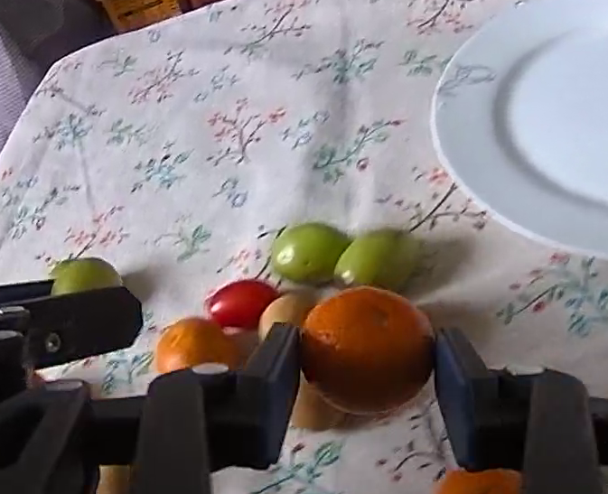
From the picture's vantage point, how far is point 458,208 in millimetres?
299

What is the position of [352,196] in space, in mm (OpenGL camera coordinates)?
(23, 24, -324)

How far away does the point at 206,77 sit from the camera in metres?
0.442

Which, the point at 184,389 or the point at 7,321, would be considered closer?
the point at 184,389

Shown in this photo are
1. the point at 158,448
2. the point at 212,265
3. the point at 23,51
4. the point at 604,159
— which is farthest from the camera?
the point at 23,51

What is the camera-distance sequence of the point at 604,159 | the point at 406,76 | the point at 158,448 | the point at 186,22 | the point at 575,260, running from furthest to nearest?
the point at 186,22 → the point at 406,76 → the point at 604,159 → the point at 575,260 → the point at 158,448

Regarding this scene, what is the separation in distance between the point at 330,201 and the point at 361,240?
58 mm

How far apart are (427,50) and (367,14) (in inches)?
2.39

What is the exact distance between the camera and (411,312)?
0.145m

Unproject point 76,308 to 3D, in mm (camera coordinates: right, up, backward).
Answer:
(-55, -15, -156)

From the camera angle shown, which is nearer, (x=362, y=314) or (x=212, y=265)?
(x=362, y=314)

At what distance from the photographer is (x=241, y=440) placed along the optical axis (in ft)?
0.330

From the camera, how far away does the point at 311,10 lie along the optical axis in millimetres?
446

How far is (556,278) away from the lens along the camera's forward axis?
0.253 meters

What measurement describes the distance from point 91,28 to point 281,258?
0.502 m

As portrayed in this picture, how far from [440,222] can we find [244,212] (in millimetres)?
102

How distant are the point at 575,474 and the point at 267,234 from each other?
26.1cm

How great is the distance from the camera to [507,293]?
0.845 ft

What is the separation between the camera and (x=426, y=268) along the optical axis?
0.924 ft

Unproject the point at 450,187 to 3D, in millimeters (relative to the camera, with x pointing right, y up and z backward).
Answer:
(68, 28, -309)

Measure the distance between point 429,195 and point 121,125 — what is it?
0.759 ft

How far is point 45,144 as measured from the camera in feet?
1.482

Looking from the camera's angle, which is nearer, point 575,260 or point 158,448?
point 158,448
